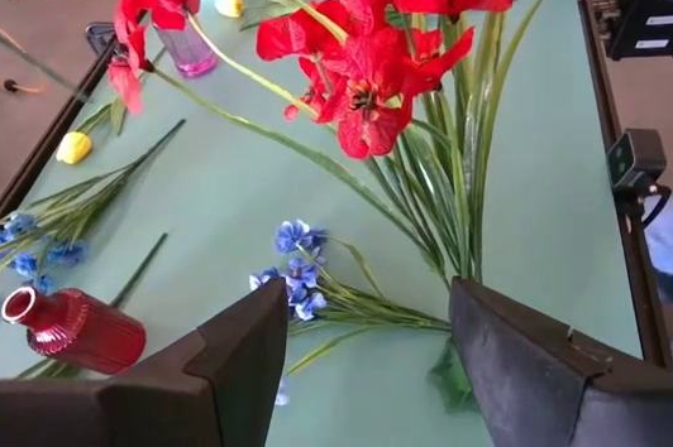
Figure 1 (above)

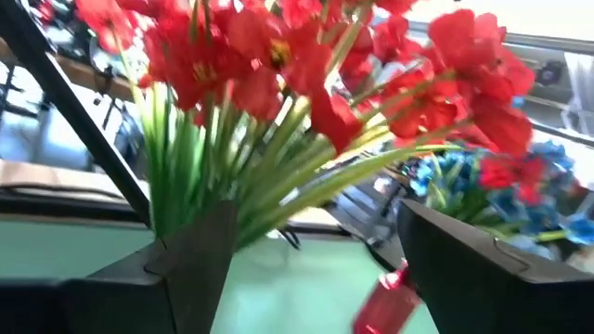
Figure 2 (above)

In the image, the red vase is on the right.
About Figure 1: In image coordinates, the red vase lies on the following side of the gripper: left.
